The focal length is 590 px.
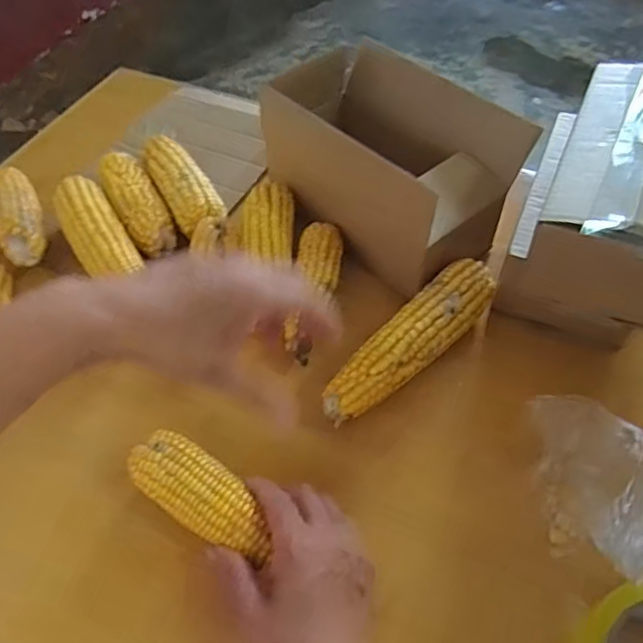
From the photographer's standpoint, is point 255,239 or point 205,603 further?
point 255,239

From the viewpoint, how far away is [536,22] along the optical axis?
2.173 m

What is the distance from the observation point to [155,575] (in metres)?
0.398

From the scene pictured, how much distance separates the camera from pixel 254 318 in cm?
31.0

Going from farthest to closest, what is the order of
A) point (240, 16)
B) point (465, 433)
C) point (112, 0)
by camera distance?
point (240, 16) > point (112, 0) > point (465, 433)

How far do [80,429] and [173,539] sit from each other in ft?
0.394

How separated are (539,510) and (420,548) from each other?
0.088 meters

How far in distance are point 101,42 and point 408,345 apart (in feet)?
6.999

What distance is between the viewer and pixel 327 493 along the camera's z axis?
423 mm

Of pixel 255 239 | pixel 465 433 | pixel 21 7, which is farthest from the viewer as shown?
pixel 21 7

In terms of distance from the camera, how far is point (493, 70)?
6.409 feet

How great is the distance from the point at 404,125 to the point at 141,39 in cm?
198.1

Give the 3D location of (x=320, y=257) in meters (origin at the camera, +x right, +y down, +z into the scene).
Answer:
(-0.001, -0.056, 0.512)

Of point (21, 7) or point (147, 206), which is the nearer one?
point (147, 206)

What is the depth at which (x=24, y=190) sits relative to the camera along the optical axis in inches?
22.79

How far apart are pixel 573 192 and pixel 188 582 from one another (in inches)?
14.39

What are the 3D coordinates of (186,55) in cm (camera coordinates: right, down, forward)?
(-52.6, -103.5, 228.4)

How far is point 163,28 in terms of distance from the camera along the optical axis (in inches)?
88.04

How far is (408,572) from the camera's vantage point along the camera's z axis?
39.1 centimetres

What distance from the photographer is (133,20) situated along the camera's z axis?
2175 mm

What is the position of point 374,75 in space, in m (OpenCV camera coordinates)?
(0.052, -0.240, 0.575)

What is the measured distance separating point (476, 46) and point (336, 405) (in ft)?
6.514

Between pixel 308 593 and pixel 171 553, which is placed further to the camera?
pixel 171 553
